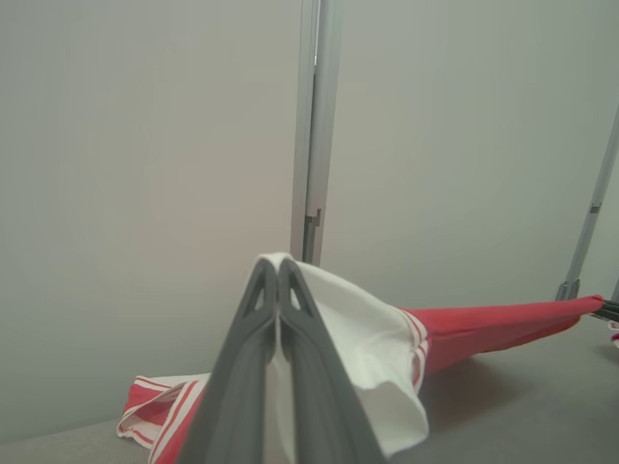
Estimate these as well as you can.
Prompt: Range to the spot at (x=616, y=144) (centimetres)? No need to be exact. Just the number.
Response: 97

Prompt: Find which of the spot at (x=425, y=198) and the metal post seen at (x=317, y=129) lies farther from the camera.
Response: spot at (x=425, y=198)

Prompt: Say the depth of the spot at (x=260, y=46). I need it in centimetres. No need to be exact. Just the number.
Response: 48

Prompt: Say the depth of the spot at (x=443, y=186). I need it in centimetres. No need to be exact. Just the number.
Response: 73

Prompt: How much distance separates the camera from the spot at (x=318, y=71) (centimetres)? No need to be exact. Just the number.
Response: 55

